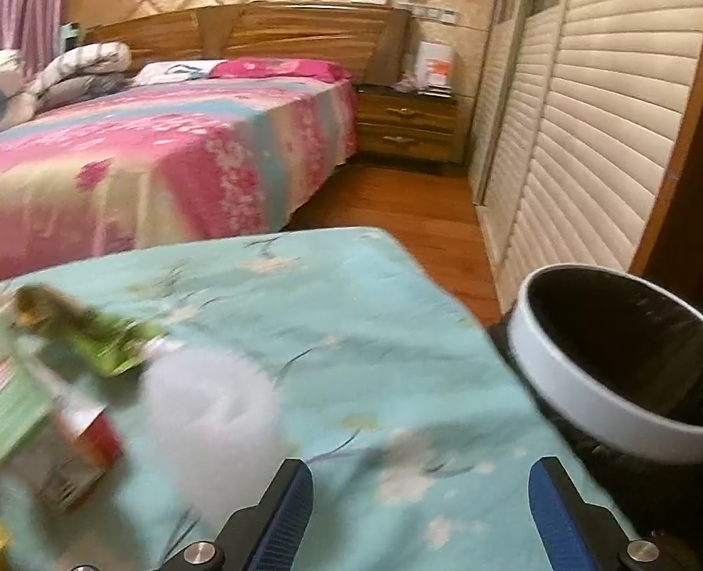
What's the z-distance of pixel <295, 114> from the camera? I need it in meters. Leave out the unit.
1.306
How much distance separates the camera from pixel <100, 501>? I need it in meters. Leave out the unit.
0.183
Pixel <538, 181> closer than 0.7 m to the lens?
No.
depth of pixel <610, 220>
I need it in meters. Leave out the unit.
0.590
